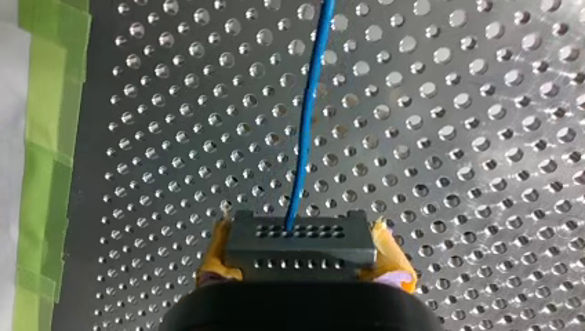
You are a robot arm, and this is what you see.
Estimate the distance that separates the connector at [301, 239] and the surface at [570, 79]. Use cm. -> Somewhere around 19.3 cm.
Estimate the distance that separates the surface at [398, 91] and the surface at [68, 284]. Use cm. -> Somewhere around 31.9 cm.
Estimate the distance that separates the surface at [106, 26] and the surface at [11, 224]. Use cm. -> Somewhere around 20.1 cm.
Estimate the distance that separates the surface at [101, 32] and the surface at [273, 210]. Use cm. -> Somewhere around 16.1 cm.
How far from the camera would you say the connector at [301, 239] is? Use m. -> Roughly 0.119 m.
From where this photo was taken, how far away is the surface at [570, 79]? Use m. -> Close to 0.224 m.
